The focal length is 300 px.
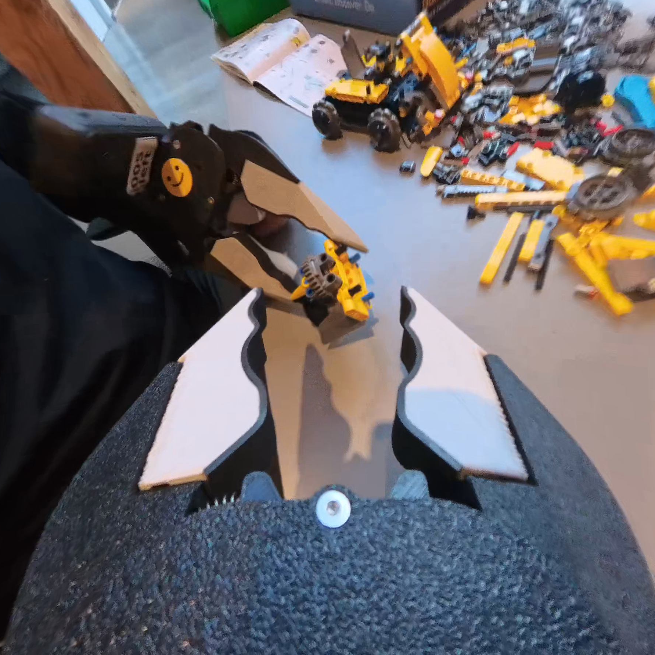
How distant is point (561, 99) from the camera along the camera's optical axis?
0.273 m

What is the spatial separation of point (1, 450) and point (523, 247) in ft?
1.263

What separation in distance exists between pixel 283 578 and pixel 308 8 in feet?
2.509

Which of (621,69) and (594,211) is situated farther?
(621,69)

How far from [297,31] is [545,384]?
0.619m

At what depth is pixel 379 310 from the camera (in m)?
0.242

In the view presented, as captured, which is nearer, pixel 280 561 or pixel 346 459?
pixel 280 561

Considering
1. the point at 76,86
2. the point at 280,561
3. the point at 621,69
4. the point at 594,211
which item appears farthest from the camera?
the point at 76,86

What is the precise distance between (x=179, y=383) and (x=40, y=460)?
0.716ft

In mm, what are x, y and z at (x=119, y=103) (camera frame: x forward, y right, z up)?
(881, -617, 668)

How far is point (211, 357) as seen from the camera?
3.65 inches

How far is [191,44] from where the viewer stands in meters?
2.746

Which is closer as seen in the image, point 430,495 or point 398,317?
point 430,495

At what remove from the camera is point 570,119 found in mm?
259

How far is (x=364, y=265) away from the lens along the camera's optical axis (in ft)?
0.868

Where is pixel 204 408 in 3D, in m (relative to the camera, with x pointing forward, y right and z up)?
(0.076, -0.031, -0.020)

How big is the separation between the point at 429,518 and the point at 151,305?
346 mm

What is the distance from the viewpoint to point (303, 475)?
20.5 cm

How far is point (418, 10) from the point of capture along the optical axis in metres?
0.369

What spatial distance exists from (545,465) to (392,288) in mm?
195

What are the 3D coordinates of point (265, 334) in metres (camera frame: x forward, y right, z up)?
(0.263, -0.054, -0.006)

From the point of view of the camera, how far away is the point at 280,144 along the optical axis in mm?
381

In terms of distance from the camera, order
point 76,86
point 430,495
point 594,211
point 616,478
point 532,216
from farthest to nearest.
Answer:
point 76,86 > point 532,216 > point 594,211 > point 616,478 > point 430,495
